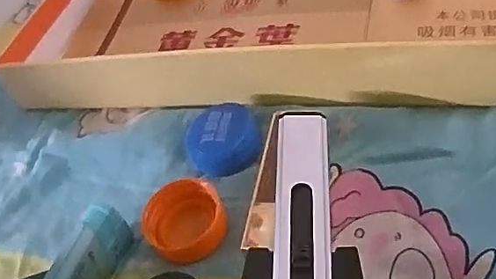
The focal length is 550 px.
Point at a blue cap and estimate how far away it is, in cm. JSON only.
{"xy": [225, 137], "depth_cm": 20.9}
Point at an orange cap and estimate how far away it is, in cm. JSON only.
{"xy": [181, 221], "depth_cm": 19.7}
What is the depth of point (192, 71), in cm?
22.3
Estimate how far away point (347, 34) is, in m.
0.254
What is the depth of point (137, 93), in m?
0.242
